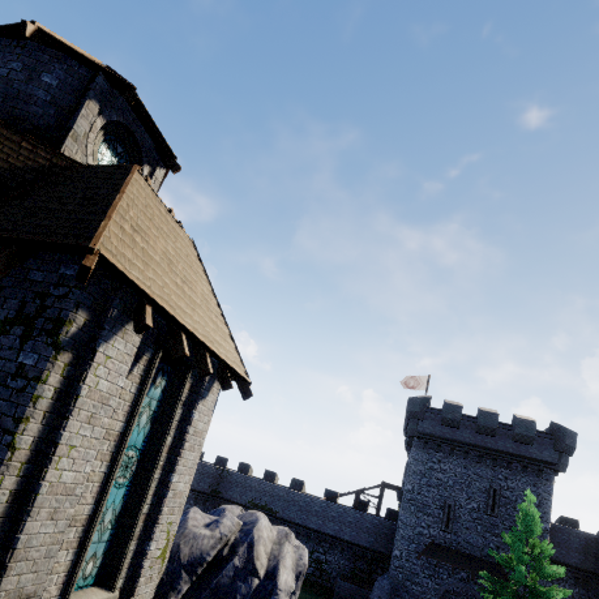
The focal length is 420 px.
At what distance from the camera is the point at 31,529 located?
5.34 m

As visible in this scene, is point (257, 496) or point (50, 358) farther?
point (257, 496)

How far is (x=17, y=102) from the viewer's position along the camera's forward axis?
975cm

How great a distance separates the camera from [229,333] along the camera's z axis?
11.8m

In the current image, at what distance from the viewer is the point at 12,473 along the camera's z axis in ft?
17.0

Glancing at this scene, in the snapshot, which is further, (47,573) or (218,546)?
(218,546)

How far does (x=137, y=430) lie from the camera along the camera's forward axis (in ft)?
26.6

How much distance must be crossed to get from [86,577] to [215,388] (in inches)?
191

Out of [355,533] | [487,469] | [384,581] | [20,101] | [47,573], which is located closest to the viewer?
[47,573]

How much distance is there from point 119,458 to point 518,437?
32697 mm

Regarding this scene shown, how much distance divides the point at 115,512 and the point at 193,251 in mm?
6829

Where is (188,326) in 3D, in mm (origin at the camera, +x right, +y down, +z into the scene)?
(-2261, 586, 8224)

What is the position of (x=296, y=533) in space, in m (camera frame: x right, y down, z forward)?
(-0.29, 21.05, 35.53)

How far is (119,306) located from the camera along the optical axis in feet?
21.9

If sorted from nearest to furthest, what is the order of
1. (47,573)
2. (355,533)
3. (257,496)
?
(47,573) → (355,533) → (257,496)

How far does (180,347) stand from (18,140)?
592 centimetres

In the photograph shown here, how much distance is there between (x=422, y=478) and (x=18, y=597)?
32.4 m

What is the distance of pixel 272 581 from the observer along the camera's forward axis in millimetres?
10778

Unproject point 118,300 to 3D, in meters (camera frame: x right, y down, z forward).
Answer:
(-3.00, 0.05, 6.63)

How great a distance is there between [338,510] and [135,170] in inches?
1370

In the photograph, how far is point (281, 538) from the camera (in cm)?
1229

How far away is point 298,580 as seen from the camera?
12.2 meters

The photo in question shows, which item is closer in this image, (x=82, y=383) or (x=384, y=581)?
(x=82, y=383)
